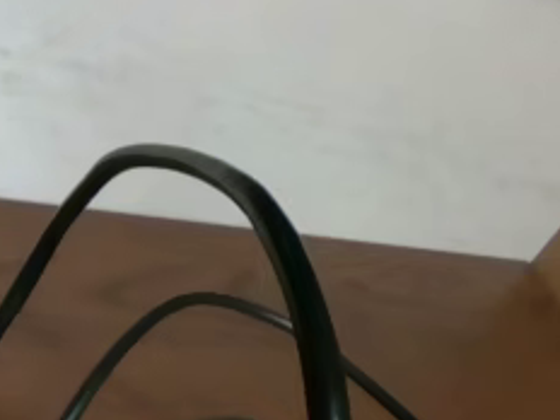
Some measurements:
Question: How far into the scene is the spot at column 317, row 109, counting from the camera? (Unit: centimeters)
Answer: Roughly 76.5 cm

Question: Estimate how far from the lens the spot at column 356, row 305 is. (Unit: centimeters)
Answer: Roughly 83.1 cm

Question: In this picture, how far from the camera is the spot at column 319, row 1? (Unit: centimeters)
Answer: Roughly 67.8 cm

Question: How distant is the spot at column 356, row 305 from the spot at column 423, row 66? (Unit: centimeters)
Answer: Roughly 25.8 cm

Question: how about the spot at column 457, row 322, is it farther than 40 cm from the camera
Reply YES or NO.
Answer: YES

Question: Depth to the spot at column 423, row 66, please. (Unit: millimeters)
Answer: Roughly 783 mm

